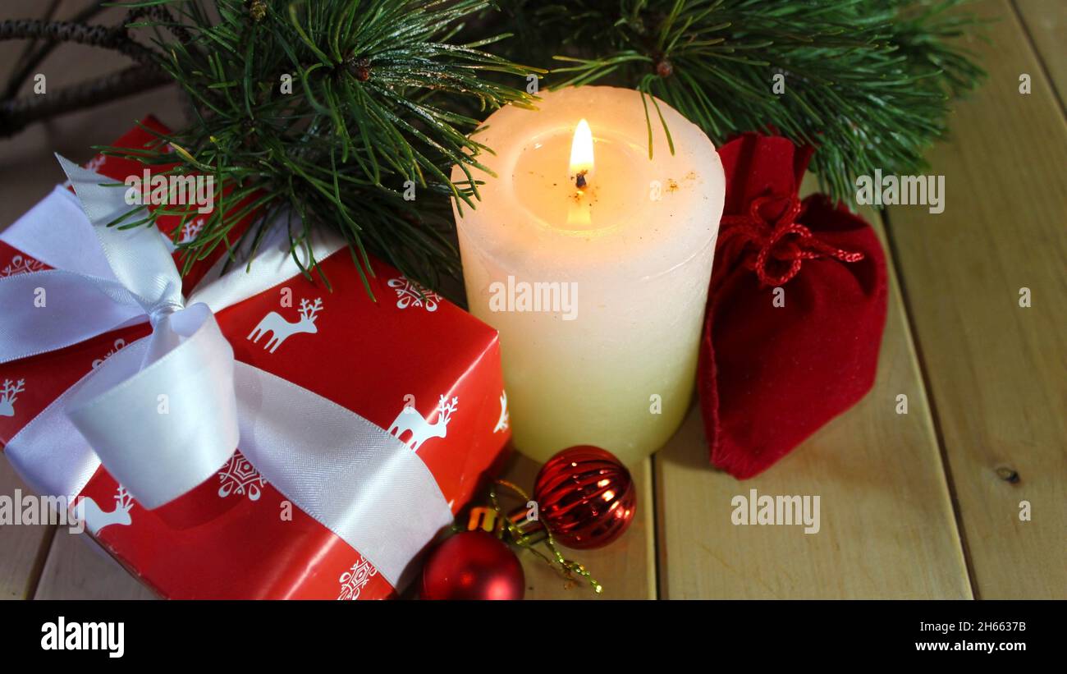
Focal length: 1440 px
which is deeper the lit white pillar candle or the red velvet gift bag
The more distant is the red velvet gift bag.
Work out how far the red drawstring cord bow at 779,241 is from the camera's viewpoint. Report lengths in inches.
About 16.5 inches.
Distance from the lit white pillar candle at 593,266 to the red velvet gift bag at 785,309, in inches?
Just about 3.5 inches.
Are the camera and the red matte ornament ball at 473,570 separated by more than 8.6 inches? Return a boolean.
true
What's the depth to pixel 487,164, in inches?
That's 14.8 inches.
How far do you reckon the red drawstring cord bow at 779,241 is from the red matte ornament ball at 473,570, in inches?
About 5.2 inches.
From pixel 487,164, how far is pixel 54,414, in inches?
Best guess: 5.2 inches.
